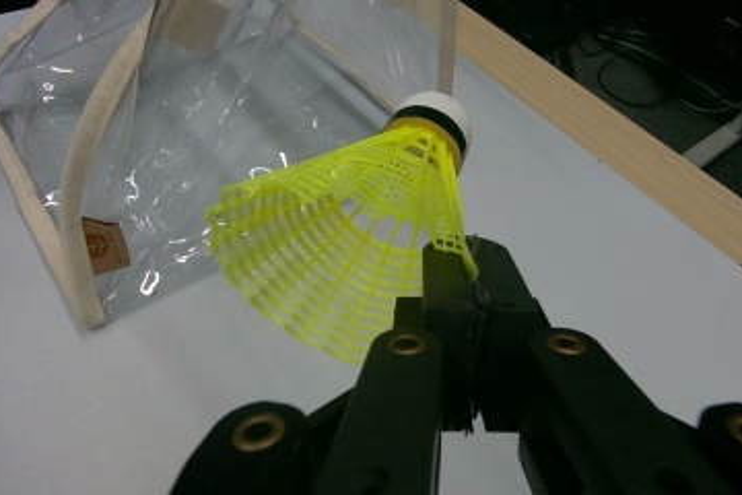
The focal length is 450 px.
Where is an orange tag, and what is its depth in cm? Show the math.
Pixel: (104, 236)
Edges: (100, 221), (112, 269)
Size in pixels = √((112 − 100)² + (269 − 221)²) = 49 px
True size ≈ 2.6 cm
Distance from the camera = focal length × true size ÷ size in pixels = 450 × 2.6 ÷ 49 = 23.9 cm
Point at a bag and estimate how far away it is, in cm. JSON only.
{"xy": [161, 97], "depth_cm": 34.2}
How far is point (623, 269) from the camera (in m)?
0.30
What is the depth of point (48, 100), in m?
0.32
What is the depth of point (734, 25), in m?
1.58
